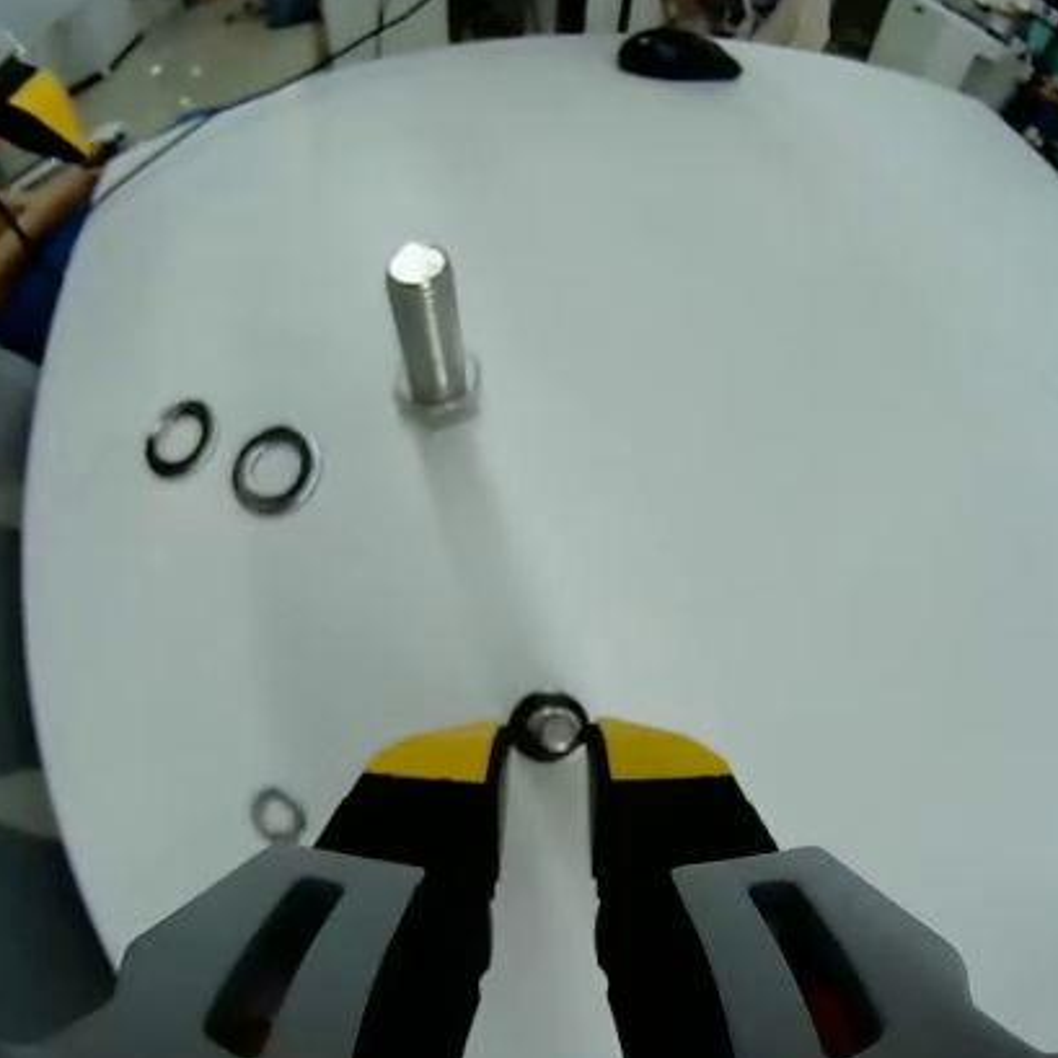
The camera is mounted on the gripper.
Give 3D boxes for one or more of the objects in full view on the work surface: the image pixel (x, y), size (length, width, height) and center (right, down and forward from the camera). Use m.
silver metal bolt: [438, 384], [0.028, 0.020, 0.067], [-0.032, -0.058, 0.166] m

